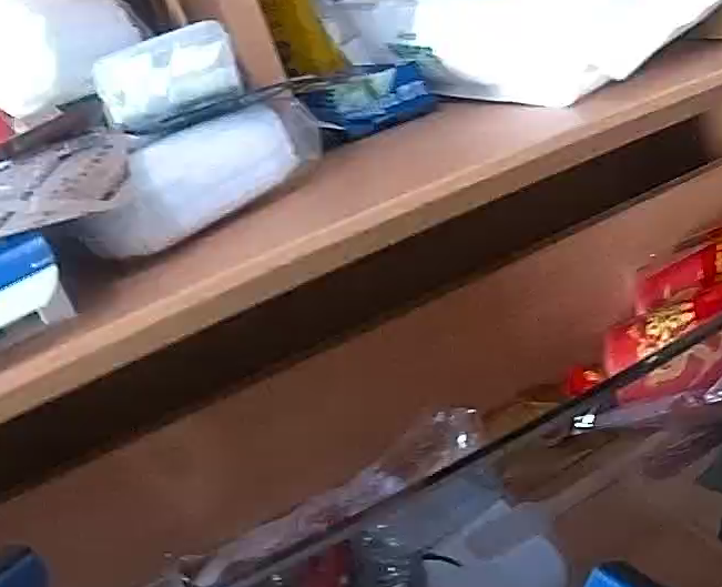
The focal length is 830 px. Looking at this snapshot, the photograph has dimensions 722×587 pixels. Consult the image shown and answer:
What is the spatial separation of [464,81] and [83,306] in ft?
0.585

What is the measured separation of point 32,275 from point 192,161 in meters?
0.082

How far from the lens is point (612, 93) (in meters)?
0.278

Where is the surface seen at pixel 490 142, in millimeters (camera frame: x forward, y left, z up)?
(268, -43, 50)

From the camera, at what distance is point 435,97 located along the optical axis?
1.182ft

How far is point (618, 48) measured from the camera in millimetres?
254

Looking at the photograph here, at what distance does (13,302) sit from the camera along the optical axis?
7.67 inches

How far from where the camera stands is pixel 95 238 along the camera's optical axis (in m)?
0.246

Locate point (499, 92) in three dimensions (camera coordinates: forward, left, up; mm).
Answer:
(313, -55, 79)

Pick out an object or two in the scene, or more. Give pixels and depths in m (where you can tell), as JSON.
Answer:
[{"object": "glass pane", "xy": [456, 477]}, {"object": "shelf", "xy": [234, 289], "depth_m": 0.222}]

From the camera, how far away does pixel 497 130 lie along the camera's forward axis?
281 mm

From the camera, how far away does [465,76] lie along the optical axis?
0.320 metres

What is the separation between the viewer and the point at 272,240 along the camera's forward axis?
0.763ft
